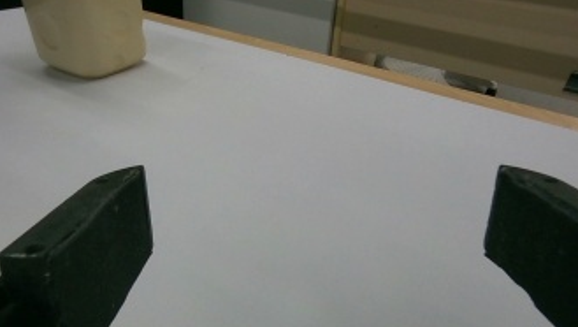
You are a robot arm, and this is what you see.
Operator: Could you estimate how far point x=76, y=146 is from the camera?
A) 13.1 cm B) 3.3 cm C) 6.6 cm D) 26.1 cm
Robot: D
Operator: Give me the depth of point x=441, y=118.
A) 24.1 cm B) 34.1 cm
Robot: B
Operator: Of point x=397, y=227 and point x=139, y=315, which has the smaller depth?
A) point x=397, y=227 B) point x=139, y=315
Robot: B
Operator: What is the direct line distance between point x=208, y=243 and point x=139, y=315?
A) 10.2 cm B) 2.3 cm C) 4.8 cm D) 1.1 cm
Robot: C
